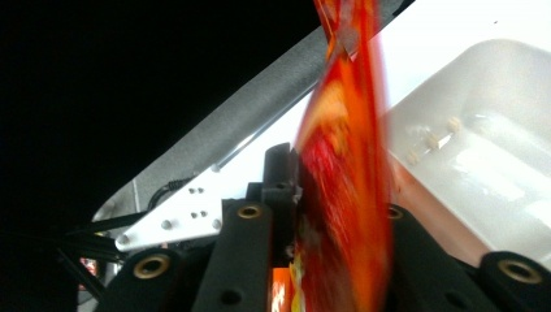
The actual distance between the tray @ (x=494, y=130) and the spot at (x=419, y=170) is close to 7.2 centimeters.
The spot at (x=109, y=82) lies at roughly 90.6 centimeters from the camera.
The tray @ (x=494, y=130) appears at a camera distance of 25.3 centimeters.
